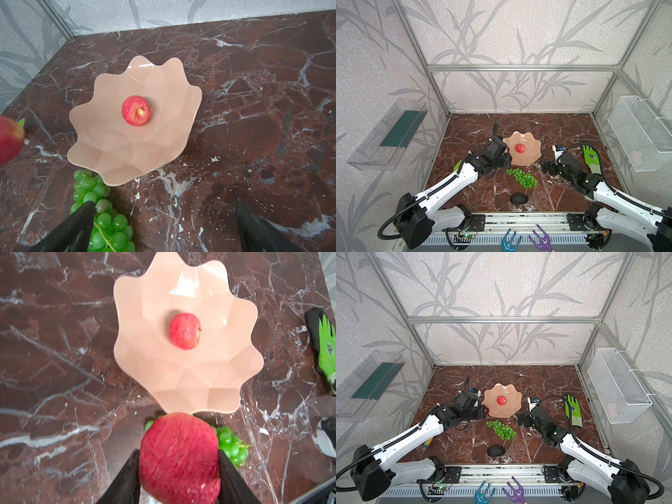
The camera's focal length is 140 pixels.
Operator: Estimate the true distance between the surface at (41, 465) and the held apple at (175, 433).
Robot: My estimate is 8.9 in.
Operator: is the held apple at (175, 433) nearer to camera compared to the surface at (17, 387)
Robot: Yep
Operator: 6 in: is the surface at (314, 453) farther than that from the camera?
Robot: Yep
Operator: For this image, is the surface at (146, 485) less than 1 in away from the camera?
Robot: Nope
